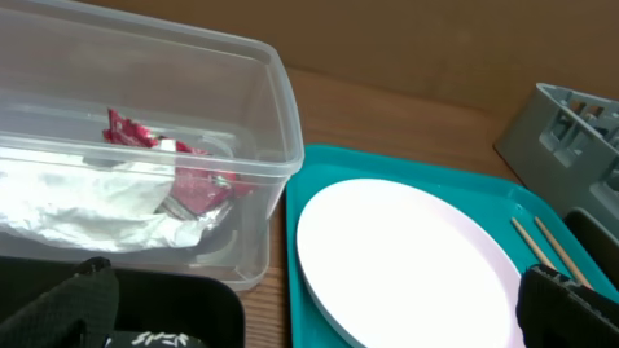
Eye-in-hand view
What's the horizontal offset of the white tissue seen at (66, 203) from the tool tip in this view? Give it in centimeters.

Left: 14.9 centimeters.

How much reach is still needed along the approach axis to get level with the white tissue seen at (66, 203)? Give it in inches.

About 5.2 inches.

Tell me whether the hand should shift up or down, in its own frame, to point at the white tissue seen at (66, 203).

Down.

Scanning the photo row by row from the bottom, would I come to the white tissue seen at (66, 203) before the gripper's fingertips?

No.

